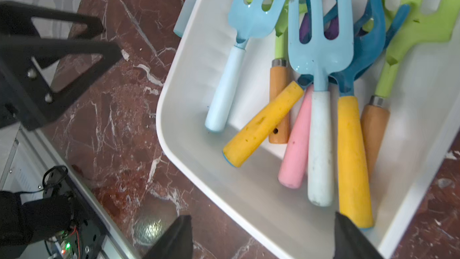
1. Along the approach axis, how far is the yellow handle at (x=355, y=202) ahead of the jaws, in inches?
2.5 in.
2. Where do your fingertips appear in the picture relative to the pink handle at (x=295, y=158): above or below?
Below.
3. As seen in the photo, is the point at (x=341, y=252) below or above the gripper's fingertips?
Below.
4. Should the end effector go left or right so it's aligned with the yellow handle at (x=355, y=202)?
Right.
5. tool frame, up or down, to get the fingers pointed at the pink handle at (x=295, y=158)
Down.
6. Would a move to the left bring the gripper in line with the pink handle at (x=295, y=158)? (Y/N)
N.
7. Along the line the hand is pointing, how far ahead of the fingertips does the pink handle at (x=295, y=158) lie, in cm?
11.4 cm.
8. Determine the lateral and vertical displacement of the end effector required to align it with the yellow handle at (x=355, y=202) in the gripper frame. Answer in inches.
2.9 in to the right and 2.5 in down.
